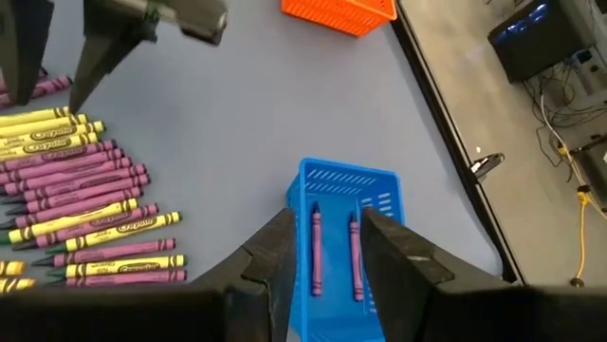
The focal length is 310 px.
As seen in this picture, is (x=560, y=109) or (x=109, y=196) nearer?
(x=109, y=196)

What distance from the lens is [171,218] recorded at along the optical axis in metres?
0.253

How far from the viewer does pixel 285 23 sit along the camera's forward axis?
0.386 metres

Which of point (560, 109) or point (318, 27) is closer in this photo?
point (318, 27)

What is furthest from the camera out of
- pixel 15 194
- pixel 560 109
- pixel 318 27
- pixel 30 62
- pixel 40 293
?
pixel 560 109

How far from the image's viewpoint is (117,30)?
0.183m

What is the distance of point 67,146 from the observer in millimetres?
236

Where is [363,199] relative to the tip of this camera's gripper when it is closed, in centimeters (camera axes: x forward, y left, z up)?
(23.2, -5.7, -1.4)

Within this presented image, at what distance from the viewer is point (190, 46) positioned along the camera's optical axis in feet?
1.037

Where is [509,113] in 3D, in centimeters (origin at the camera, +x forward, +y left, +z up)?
(215.7, -146.3, 39.8)

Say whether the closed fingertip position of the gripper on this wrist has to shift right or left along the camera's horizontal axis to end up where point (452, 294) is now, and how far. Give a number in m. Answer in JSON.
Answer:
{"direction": "right", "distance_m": 0.017}

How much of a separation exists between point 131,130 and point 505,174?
2.169 metres

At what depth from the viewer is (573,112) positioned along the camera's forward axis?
2.469 meters

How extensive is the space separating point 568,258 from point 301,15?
2450mm

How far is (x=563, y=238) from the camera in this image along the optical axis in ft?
6.592

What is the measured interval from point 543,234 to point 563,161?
80.6 cm

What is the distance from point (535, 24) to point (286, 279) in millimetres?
2815

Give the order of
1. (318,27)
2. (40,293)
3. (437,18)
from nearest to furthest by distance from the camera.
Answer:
(40,293)
(318,27)
(437,18)

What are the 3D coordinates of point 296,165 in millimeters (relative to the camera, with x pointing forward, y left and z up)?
(329, 7, 4)

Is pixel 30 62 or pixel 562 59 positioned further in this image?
pixel 562 59

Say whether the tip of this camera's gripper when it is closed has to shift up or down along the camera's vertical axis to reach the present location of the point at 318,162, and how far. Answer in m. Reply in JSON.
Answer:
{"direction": "up", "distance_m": 0.025}

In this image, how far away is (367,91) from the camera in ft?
1.355

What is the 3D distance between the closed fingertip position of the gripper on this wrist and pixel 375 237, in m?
0.020

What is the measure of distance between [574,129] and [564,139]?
0.250 m

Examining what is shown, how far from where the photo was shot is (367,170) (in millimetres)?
296

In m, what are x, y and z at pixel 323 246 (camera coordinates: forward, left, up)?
(0.312, -0.021, -0.078)

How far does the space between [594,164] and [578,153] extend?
0.170 meters
